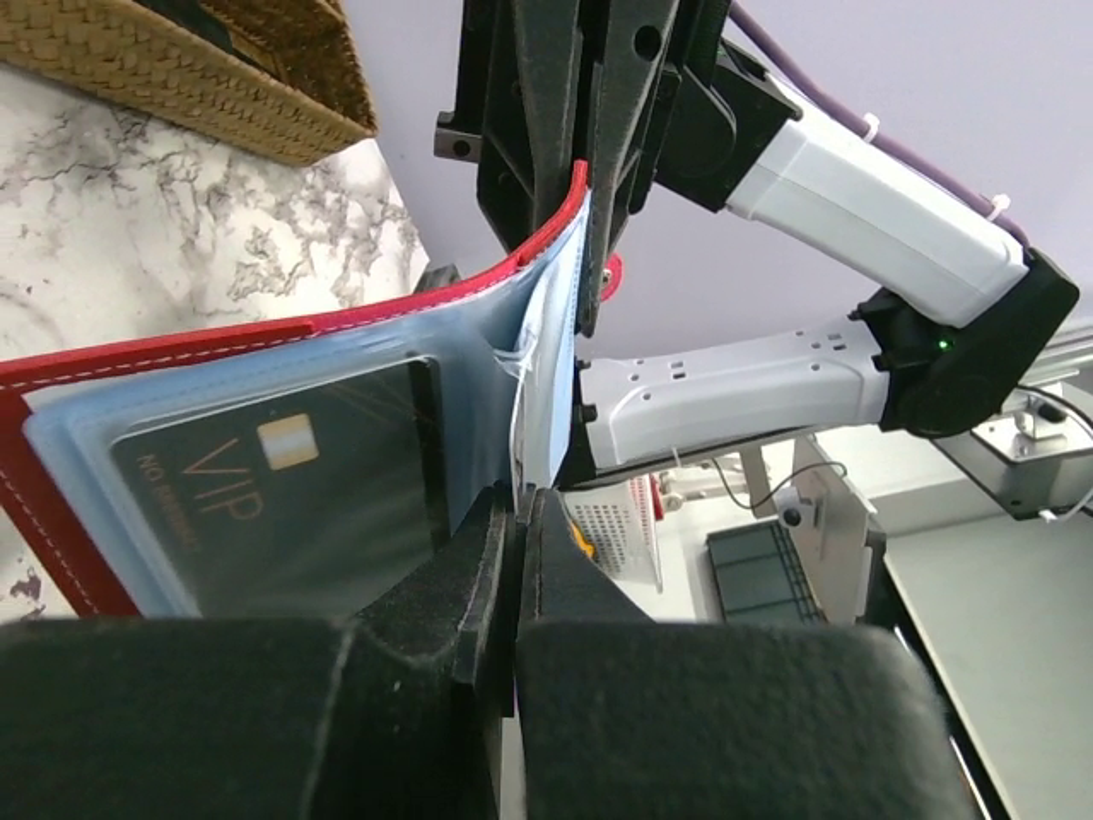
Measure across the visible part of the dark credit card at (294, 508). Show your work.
Physical size: about 5.3 cm
Edge pixels: (159, 543), (442, 470)
Size in pixels = sqrt((442 - 159)^2 + (543 - 470)^2) = 292 px
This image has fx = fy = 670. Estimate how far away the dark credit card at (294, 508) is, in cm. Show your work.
Depth = focal length * physical size / size in pixels = 670 * 5.3 / 292 = 12.2 cm
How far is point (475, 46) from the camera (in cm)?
21.5
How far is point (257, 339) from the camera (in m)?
0.114
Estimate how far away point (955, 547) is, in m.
2.900
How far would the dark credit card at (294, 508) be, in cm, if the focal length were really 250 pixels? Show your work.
Depth = focal length * physical size / size in pixels = 250 * 5.3 / 292 = 4.5 cm
